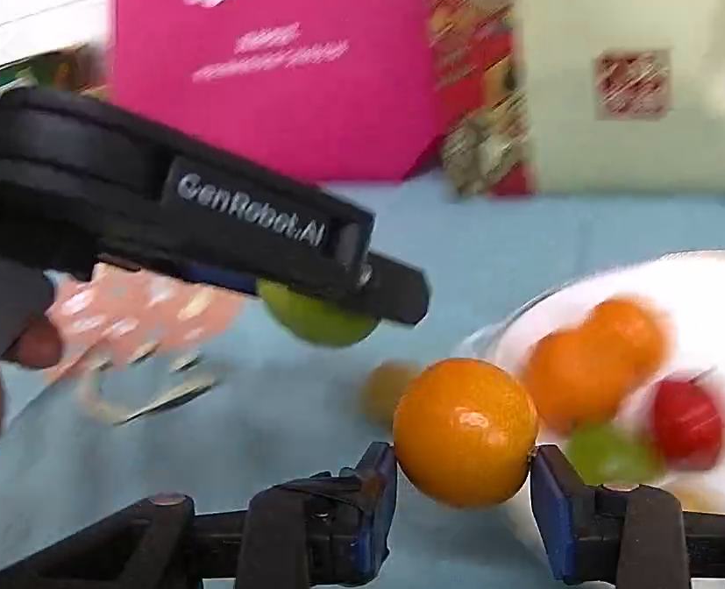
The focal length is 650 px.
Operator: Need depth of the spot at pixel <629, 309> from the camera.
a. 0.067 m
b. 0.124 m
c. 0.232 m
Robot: c. 0.232 m
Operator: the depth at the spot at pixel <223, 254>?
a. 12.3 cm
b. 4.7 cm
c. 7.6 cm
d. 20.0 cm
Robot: a. 12.3 cm
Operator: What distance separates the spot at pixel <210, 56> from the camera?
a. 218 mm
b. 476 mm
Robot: b. 476 mm
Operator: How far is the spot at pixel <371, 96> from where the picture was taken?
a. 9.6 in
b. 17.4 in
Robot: b. 17.4 in
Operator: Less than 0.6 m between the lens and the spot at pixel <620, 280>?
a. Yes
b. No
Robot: a. Yes
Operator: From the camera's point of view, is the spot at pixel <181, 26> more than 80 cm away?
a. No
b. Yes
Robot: a. No
